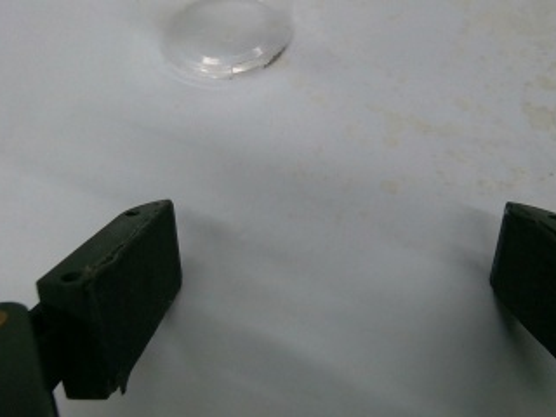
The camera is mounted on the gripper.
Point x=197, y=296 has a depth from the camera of 10.0 cm.
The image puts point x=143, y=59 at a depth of 14.0 cm.
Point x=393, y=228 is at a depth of 10.5 cm.
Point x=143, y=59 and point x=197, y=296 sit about 9.1 cm from each other.
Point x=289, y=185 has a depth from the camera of 11.3 cm.
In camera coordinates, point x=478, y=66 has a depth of 13.1 cm.
